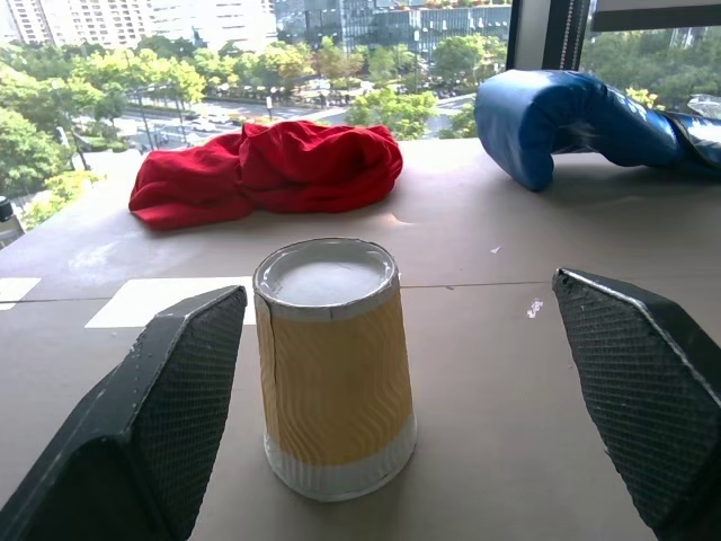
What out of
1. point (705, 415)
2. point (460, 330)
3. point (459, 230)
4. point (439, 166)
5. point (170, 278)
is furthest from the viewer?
point (439, 166)

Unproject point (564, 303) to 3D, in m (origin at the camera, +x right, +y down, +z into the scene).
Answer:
(0.044, 0.006, 0.095)

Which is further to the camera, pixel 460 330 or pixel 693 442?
pixel 460 330

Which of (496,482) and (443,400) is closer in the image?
(496,482)

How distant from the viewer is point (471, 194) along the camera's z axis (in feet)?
1.559

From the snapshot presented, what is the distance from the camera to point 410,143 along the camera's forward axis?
0.649 m

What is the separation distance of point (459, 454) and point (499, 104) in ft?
1.208

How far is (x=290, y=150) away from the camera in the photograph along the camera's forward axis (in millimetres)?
423

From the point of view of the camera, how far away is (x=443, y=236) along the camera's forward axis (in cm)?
39.2

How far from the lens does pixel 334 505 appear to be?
0.171 meters

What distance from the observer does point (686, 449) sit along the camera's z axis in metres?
0.061

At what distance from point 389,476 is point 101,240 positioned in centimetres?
36.9

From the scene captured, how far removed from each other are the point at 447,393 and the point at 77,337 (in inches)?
9.08

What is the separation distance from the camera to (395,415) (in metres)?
0.169

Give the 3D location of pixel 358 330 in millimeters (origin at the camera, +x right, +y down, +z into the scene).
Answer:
(-1, 19, 148)

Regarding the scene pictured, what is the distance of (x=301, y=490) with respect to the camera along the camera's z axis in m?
0.174

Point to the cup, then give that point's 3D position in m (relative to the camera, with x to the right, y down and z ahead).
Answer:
(335, 365), at (-0.008, 0.031, 0.149)

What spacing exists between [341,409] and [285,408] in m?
0.021
